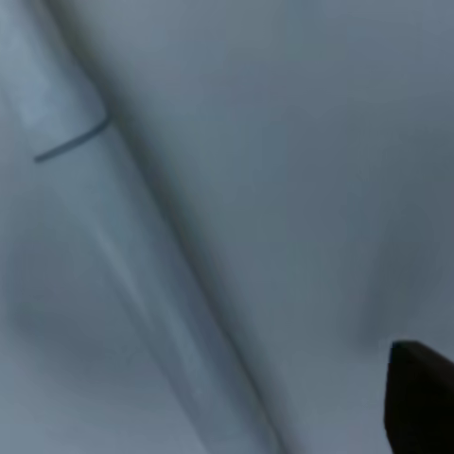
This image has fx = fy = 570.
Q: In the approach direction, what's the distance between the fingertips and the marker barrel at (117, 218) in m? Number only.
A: 0.016
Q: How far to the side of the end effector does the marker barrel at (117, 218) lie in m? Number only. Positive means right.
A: -0.014
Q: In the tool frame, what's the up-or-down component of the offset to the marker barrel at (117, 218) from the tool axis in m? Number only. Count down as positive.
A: -0.030
